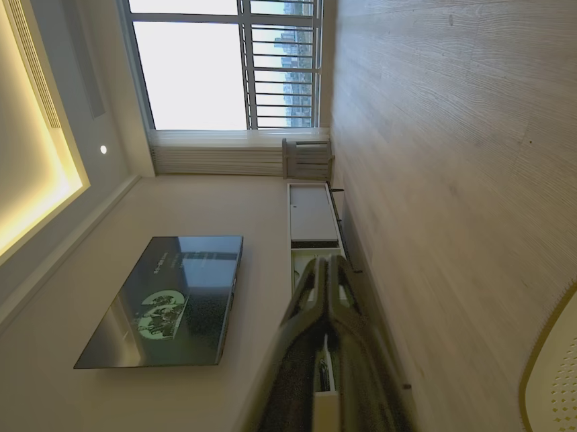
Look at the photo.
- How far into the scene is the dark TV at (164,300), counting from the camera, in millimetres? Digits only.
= 2261
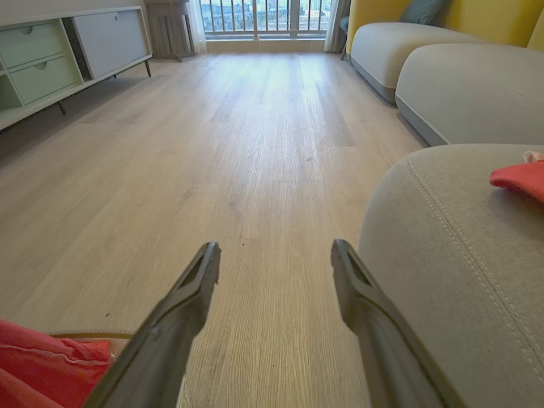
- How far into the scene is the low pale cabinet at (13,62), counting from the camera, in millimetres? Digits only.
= 1160
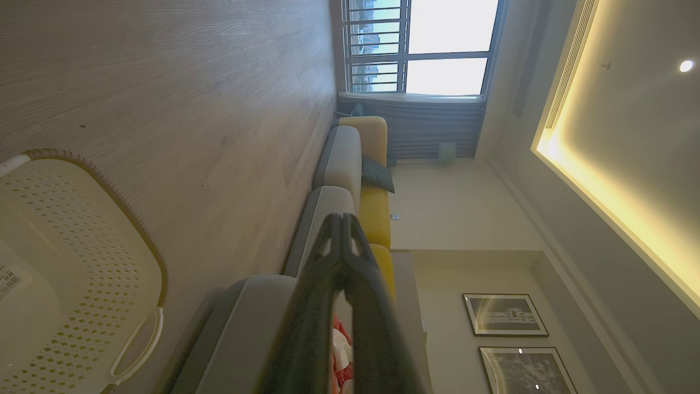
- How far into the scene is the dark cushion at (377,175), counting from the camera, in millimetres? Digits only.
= 3081
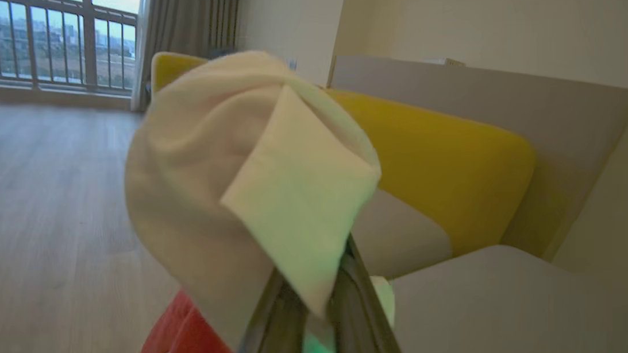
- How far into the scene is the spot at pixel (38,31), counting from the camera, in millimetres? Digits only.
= 2756
